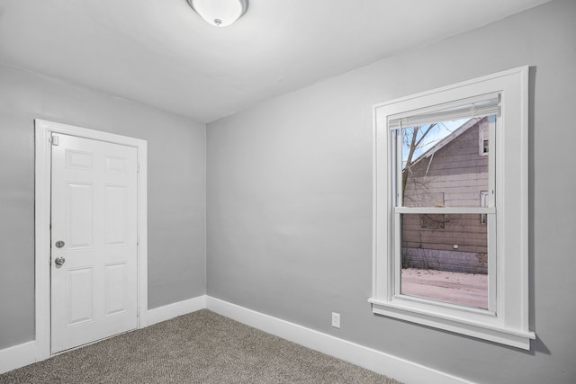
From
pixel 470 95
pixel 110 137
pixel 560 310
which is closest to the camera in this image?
pixel 560 310

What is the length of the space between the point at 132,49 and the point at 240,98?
1147mm

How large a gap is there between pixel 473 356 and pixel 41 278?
3.39 m

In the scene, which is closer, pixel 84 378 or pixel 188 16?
pixel 188 16

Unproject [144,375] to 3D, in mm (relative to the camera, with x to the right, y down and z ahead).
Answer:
(-1122, 1435, 2230)

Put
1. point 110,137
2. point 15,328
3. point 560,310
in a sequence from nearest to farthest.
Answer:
point 560,310
point 15,328
point 110,137

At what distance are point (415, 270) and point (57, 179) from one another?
3.19 metres

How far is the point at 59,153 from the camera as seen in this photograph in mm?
2596

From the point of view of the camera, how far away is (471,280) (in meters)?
2.03

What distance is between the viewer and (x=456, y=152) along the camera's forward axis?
6.82 ft

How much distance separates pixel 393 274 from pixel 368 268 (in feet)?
0.65

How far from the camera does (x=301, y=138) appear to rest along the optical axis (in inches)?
110

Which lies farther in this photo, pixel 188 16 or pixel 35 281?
pixel 35 281

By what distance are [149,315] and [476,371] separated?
309cm

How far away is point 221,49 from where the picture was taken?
2.12m

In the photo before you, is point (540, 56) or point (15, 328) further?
point (15, 328)

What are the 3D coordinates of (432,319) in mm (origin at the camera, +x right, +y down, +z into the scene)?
(1015, 898, 2006)

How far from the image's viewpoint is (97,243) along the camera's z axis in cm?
284

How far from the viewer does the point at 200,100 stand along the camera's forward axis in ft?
10.1

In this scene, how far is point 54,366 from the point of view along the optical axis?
2336 millimetres

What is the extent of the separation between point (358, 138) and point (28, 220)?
2.88 metres

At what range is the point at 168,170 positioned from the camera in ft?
11.3

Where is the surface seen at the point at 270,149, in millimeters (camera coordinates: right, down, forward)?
(-190, -457, 3082)
